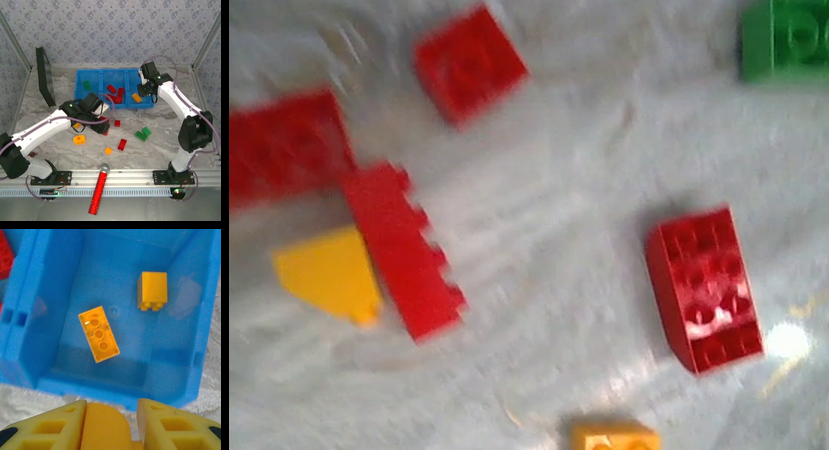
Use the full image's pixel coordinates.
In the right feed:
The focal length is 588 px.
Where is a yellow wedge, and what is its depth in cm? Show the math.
Pixel: (329, 271)
Endpoints: (313, 238), (340, 318)
Size in the image = sqrt((340 - 313)**2 + (318 - 238)**2) = 84 px
Real size ~ 2.9 cm
Distance from the camera = focal length * real size / size in the image = 588 * 2.9 / 84 = 20.3 cm
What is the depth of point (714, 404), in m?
0.259
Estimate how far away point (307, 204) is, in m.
0.232
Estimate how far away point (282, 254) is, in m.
0.202
